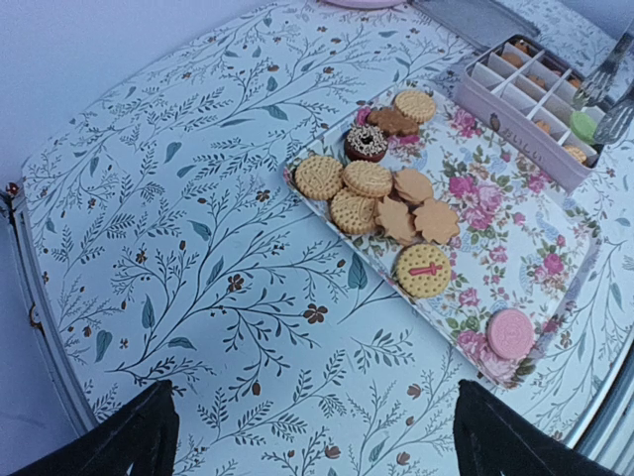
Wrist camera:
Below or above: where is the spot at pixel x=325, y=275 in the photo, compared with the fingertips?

above

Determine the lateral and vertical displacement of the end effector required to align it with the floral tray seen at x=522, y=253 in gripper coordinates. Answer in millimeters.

right 198 mm, down 51 mm

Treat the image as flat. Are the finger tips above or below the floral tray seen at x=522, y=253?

below

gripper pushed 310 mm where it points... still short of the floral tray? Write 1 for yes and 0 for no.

0

